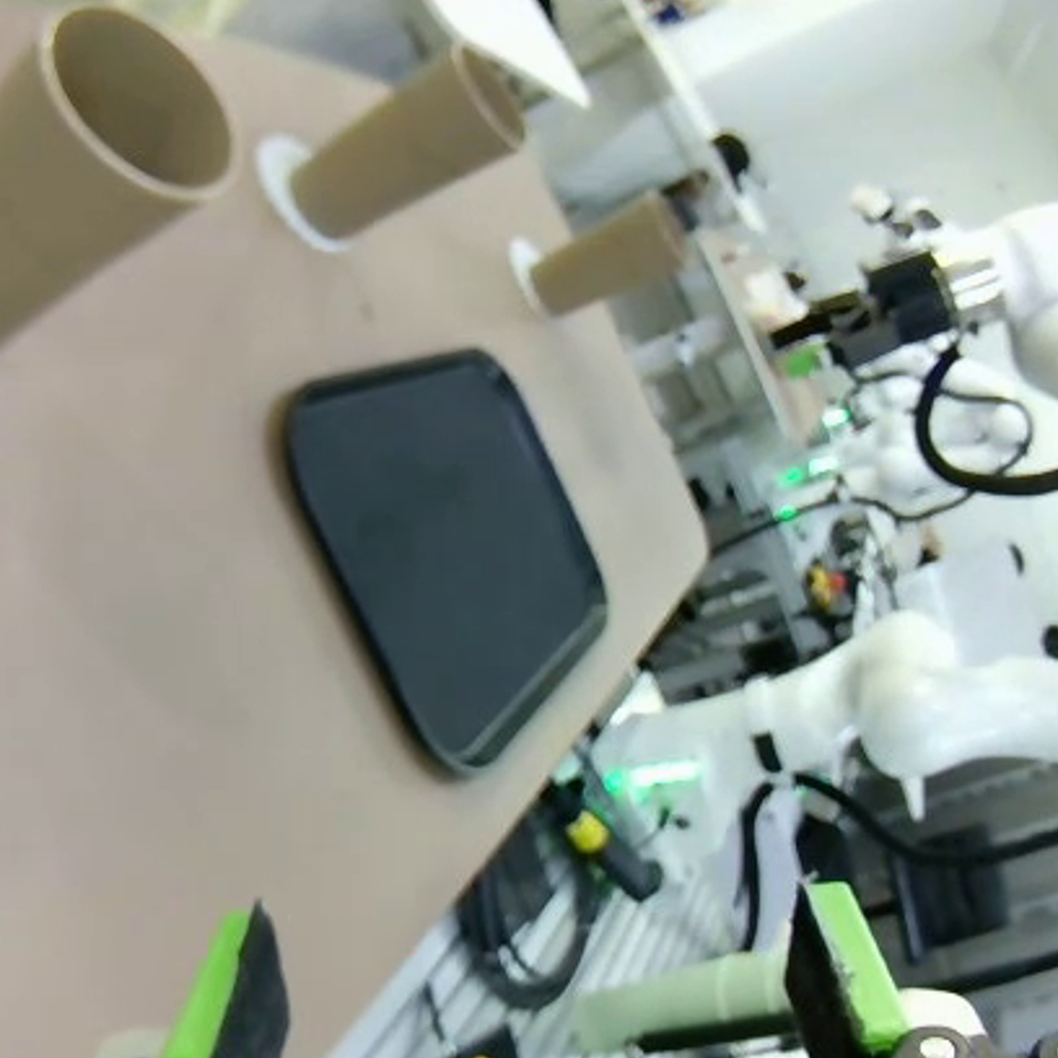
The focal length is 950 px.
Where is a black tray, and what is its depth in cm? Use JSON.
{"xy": [436, 506], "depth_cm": 65.4}
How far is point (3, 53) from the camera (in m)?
0.428
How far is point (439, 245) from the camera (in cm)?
79.7
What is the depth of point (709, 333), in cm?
223.1
